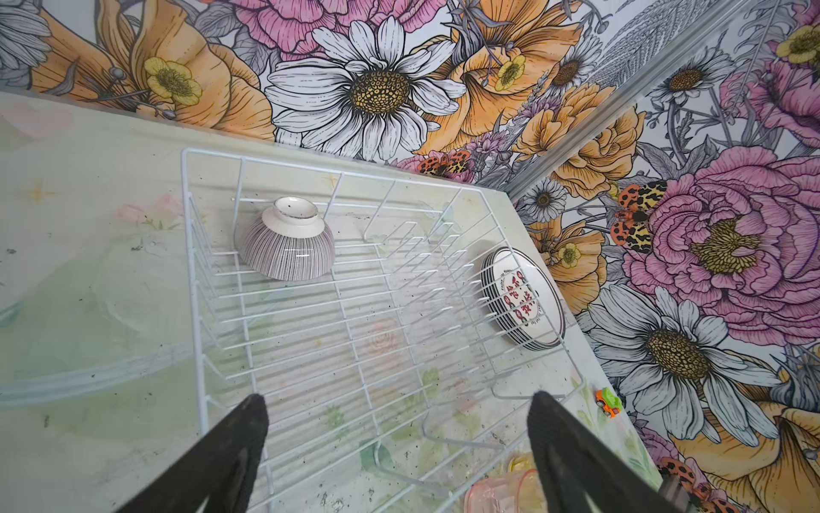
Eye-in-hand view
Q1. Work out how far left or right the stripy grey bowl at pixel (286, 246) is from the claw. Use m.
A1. 0.119m to the left to line up with the stripy grey bowl at pixel (286, 246).

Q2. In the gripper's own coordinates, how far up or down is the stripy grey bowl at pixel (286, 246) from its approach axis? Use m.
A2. In the tool frame, the vertical correction needed to align with the stripy grey bowl at pixel (286, 246) is 0.052m down.

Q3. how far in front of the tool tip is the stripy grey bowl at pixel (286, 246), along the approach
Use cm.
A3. That'd be 22.0cm.

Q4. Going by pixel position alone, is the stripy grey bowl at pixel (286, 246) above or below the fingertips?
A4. In the 2D image, the stripy grey bowl at pixel (286, 246) is above the fingertips.

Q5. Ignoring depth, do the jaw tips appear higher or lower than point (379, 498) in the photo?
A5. In the photo, the jaw tips appear higher than point (379, 498).

